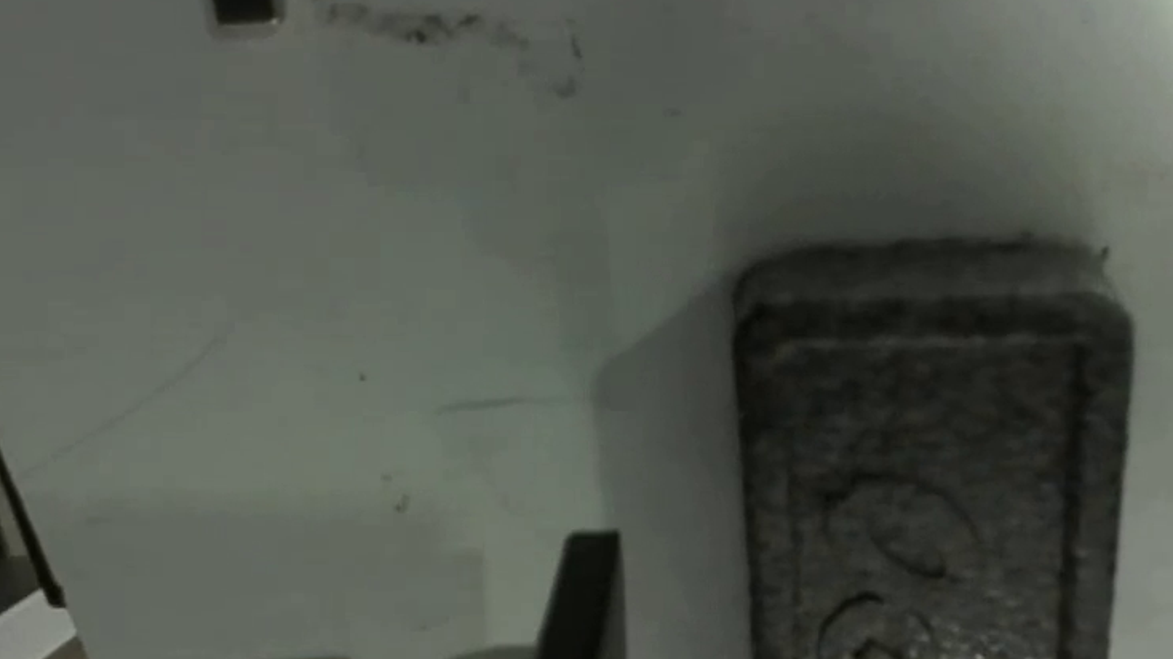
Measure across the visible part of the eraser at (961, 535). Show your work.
Real size ≈ 5.2 cm
Opposite edges: (746, 546), (1117, 528)
Apparent size = √((1117 - 746)² + (546 - 528)²) = 371 px
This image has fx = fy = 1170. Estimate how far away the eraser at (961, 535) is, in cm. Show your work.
Distance = focal length × real size / apparent size = 1170 × 5.2 / 371 = 16.4 cm
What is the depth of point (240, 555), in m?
0.208
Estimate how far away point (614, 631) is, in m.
0.138
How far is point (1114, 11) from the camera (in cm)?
15.8
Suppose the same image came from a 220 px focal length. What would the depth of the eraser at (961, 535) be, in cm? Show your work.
Distance = focal length × real size / apparent size = 220 × 5.2 / 371 = 3.1 cm
